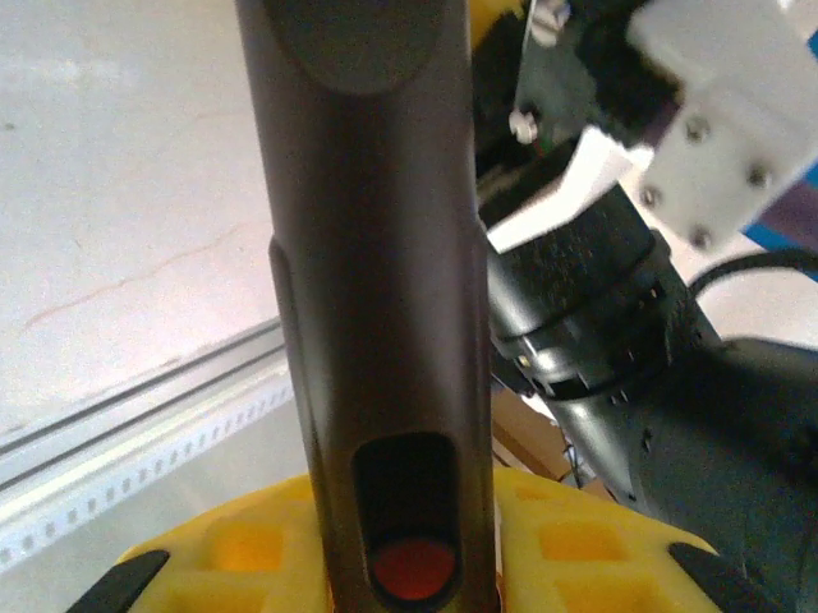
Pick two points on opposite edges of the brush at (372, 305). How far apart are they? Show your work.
Physical size ≈ 2.6 cm
Edges: (280, 312), (486, 297)
Size in the image = √((486 − 280)² + (312 − 297)²) = 207 px
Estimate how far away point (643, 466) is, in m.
0.120
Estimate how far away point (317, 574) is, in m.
0.065
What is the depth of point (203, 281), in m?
0.249
